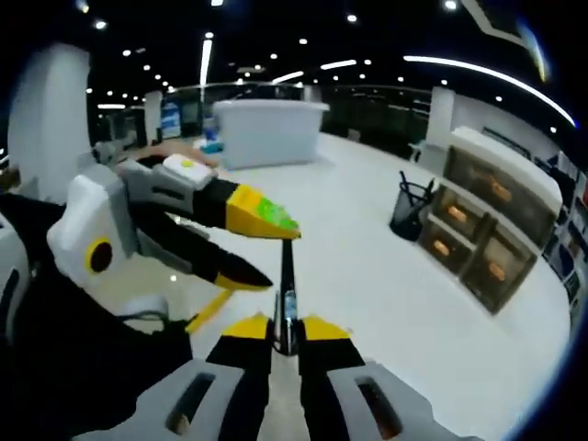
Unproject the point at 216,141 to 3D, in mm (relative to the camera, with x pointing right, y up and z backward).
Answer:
(-376, 444, -893)

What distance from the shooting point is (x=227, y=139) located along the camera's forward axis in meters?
0.566

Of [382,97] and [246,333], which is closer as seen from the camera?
[246,333]

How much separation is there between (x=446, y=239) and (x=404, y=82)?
5.443 m

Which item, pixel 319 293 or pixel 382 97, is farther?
pixel 382 97

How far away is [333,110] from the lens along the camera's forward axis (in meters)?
5.152

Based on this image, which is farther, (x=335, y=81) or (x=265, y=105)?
(x=335, y=81)

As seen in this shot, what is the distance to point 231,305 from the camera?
219 millimetres

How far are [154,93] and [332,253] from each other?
283.62 inches

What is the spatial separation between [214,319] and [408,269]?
11.71 inches

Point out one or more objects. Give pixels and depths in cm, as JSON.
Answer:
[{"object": "yellow pen", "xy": [209, 310], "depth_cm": 20.5}]

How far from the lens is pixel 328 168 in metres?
0.701

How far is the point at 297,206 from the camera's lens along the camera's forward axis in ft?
1.424

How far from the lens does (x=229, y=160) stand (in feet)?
2.024

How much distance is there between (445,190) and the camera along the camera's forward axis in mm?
240

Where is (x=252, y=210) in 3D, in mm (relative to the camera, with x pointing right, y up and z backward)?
(-18, 8, -97)

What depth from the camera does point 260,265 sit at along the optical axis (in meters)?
0.279

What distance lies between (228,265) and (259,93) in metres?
6.642
